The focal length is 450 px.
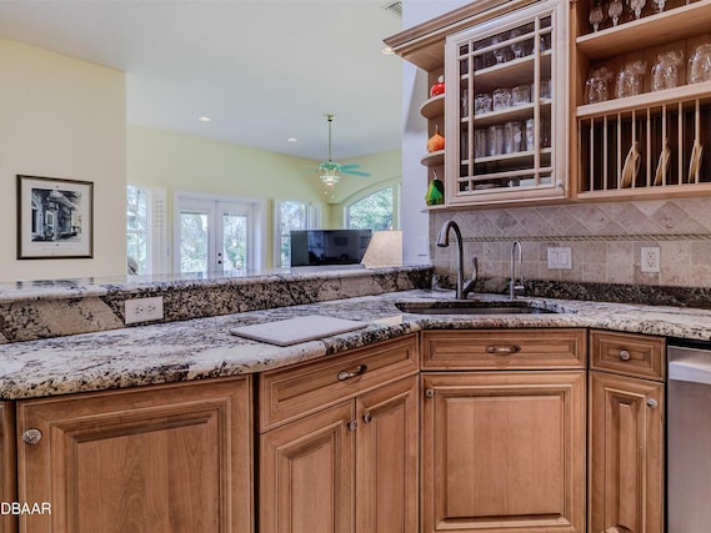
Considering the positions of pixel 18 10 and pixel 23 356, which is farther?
pixel 18 10

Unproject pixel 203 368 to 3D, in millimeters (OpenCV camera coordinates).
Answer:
(-335, 225, 974)

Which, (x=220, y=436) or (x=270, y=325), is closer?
(x=220, y=436)

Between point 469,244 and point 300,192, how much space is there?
526 centimetres

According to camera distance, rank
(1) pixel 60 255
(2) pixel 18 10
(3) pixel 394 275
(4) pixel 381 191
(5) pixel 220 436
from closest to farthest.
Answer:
(5) pixel 220 436, (3) pixel 394 275, (2) pixel 18 10, (1) pixel 60 255, (4) pixel 381 191

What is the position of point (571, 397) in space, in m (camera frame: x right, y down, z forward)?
(0.75, 0.46, 1.56)

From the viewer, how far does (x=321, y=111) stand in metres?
5.01

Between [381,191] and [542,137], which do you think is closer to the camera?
[542,137]

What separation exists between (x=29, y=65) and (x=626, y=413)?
4344 mm

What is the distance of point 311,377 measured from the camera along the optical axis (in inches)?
46.3

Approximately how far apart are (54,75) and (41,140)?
53 centimetres

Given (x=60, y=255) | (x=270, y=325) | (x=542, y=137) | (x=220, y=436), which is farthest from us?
(x=60, y=255)

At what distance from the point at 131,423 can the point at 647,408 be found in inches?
58.7

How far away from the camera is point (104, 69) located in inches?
147

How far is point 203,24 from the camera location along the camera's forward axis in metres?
3.06

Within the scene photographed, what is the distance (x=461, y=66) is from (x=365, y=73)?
2025 mm

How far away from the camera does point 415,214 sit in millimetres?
2753

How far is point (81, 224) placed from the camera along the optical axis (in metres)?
3.65

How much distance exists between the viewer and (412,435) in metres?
1.53

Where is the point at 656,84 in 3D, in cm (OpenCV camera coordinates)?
(119, -72, 178)

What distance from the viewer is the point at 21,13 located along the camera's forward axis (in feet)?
9.40

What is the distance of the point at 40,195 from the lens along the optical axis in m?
3.43

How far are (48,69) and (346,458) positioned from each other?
3.83m
